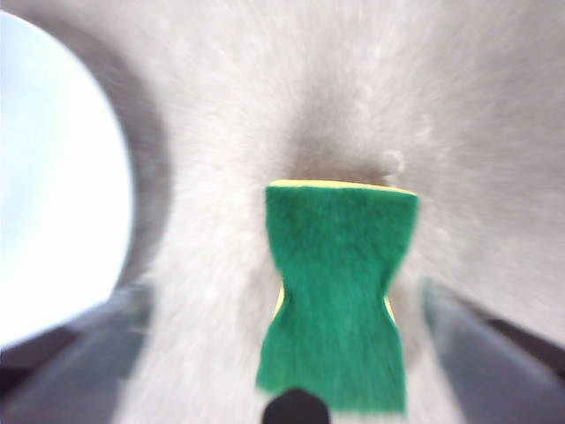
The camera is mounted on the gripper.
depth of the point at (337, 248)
Estimated at 16.7 cm.

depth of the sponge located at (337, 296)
Estimated at 16.9 cm.

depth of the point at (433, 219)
Estimated at 19.4 cm.

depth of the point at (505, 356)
Estimated at 8.7 cm.

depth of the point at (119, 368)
Estimated at 6.2 cm.

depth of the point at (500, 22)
Estimated at 18.8 cm.

